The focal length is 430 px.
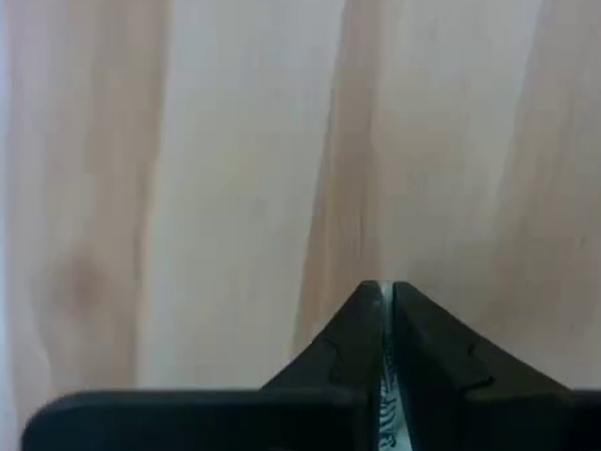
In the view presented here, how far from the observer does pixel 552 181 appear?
101mm

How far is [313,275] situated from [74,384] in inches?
3.22

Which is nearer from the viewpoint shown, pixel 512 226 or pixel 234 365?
pixel 512 226

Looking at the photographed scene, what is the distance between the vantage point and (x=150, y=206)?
121 mm

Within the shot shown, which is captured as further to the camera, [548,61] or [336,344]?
[548,61]

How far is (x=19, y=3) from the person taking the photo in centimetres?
11.6

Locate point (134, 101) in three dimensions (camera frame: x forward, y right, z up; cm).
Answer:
(11.6, -4.2, 3.2)

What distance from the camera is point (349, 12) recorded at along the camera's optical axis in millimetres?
102

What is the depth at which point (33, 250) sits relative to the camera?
130mm

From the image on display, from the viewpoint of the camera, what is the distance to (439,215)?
0.354 feet

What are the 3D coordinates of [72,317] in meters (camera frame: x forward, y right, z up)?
(0.132, -0.066, -0.027)

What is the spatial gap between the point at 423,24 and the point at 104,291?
11.2cm

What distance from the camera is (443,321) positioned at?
0.258 feet

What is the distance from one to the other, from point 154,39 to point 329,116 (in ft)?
0.158

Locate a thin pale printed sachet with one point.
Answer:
(386,406)

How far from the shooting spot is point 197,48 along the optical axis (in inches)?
4.35

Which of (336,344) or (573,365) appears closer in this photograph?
(336,344)

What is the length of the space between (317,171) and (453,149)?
35 mm
